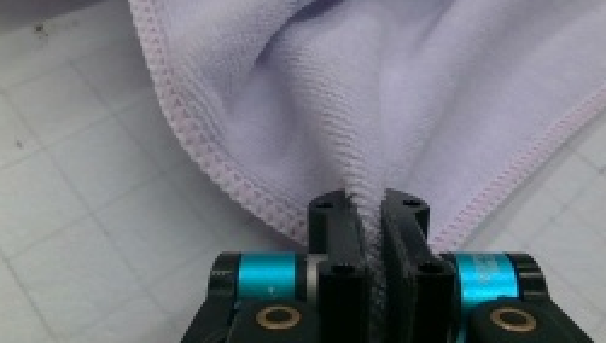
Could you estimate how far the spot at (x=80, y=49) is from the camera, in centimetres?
Approximately 15.5 centimetres.

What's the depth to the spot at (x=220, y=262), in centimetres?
Approximately 8.4 centimetres.

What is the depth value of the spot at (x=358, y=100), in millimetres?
Approximately 112 millimetres.

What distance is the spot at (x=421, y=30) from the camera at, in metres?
Approximately 0.163 metres.

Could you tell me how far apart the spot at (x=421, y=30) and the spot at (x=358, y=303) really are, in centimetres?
Approximately 11.1 centimetres.

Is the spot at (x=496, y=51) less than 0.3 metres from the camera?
Yes.

